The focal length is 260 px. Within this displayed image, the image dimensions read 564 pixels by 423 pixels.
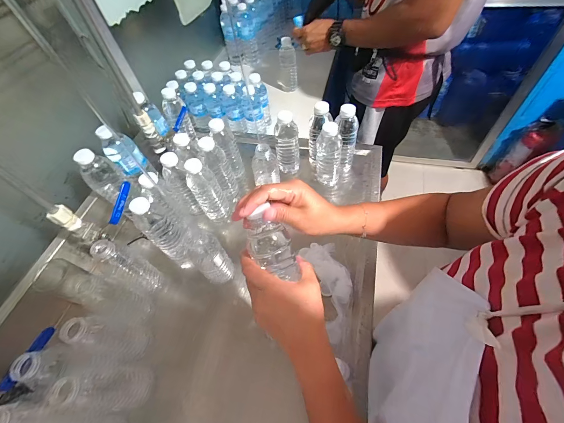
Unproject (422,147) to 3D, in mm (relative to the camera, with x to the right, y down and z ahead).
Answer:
(1077, -491, 1974)

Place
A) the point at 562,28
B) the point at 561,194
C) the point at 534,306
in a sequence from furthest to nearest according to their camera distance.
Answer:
the point at 562,28 > the point at 561,194 > the point at 534,306

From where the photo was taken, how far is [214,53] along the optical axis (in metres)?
0.975

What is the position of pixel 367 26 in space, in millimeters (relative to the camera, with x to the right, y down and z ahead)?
(214, -463, 641)

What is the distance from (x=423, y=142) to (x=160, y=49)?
185.9 centimetres

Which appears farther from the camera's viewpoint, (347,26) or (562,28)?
(562,28)

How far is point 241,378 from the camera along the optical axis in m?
0.512

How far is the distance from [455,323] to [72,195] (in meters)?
0.757

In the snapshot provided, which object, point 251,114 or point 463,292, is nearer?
point 463,292

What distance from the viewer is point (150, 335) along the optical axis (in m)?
0.510

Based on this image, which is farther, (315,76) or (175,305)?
(315,76)

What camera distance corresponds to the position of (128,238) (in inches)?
26.05

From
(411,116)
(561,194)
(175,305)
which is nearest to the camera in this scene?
(561,194)

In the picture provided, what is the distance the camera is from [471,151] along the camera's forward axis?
6.149ft

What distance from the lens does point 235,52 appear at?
1035 millimetres

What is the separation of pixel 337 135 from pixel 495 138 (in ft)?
5.019

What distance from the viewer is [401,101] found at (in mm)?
811

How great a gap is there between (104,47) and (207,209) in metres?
0.429

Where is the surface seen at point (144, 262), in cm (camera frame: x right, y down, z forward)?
(-26.4, 9.8, 52.5)

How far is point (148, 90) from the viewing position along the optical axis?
868mm

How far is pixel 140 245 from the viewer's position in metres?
0.638

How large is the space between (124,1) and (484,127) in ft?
7.324

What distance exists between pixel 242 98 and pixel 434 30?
0.496 metres
